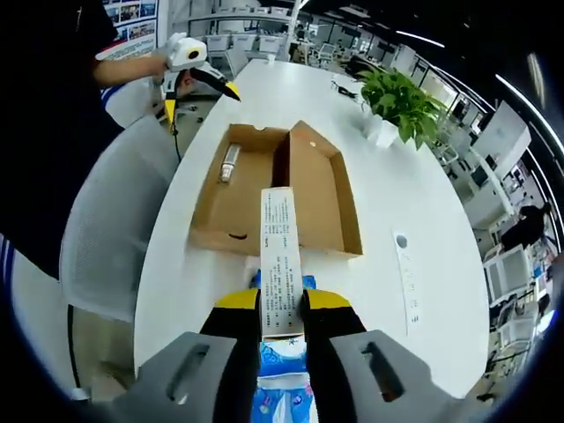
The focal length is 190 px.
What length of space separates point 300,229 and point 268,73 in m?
1.154

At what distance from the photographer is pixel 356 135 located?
67.5 cm

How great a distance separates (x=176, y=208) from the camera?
36.8 cm

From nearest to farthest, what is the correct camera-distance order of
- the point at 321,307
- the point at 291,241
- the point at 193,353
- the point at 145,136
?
1. the point at 193,353
2. the point at 321,307
3. the point at 291,241
4. the point at 145,136

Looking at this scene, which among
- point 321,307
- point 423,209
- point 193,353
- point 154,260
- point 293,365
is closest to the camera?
point 193,353

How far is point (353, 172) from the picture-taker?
532mm

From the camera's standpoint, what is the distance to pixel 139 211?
0.349 m

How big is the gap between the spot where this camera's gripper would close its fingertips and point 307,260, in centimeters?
23.8

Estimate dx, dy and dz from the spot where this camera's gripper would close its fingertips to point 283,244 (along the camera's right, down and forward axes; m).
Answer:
(-0.011, -0.030, 0.001)

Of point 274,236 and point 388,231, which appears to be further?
point 388,231

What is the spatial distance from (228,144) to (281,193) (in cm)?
35.9

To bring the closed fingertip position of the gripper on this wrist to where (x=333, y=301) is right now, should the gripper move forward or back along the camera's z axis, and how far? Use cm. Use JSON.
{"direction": "back", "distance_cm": 3.7}

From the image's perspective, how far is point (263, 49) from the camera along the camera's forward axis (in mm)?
1687

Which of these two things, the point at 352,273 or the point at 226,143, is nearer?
the point at 352,273

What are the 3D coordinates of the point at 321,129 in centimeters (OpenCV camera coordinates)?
(14.3, -29.8, 64.3)

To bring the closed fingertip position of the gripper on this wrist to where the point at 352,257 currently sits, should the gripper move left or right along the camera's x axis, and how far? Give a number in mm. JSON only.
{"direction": "right", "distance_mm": 128}

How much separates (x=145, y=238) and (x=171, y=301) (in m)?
0.193

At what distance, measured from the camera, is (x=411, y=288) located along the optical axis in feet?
1.141

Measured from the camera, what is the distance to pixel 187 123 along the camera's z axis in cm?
175.0

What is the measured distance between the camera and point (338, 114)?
0.761 m

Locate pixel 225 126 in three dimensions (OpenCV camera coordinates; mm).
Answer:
(-193, -274, 557)

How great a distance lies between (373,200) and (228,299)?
0.488m

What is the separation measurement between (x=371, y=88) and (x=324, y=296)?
29.46 inches

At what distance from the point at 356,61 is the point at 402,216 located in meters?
2.904

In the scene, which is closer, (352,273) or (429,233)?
(352,273)

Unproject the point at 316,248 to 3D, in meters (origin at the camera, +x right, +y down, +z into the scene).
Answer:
(0.056, 0.065, 0.299)

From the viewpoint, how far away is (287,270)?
118mm
